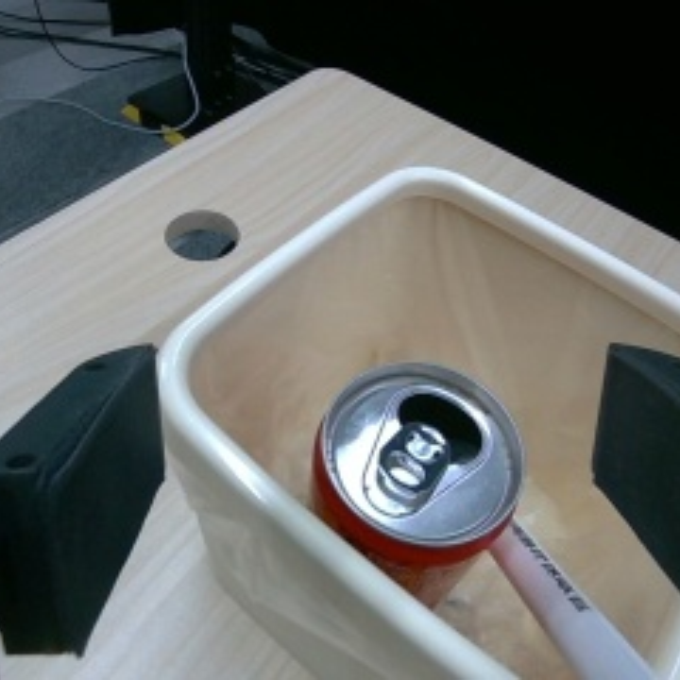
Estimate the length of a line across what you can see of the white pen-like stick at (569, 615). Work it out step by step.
Physical size ~ 1.3 cm
Opposite edges: (549, 635), (586, 600)
Apparent size = sqrt((586 - 549)**2 + (635 - 600)**2) = 51 px
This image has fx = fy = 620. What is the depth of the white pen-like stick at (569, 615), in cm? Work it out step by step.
Depth = focal length * physical size / apparent size = 620 * 1.3 / 51 = 15.8 cm
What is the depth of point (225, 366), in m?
0.20
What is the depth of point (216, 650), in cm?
26.5
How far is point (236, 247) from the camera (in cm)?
41.7
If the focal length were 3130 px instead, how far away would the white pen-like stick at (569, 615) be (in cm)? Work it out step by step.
Depth = focal length * physical size / apparent size = 3130 * 1.3 / 51 = 79.8 cm
